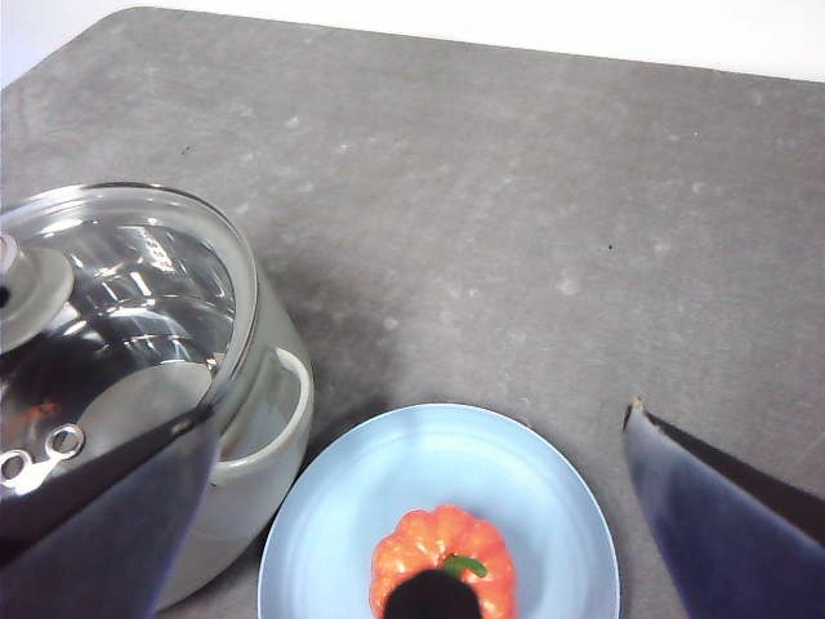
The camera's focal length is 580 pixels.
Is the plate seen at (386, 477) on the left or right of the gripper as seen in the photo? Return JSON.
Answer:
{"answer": "left"}
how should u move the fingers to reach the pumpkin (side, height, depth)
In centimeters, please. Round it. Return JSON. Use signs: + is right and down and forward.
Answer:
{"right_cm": 0, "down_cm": 15, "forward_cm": 12}
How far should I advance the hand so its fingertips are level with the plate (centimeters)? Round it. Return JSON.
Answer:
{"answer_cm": 20}
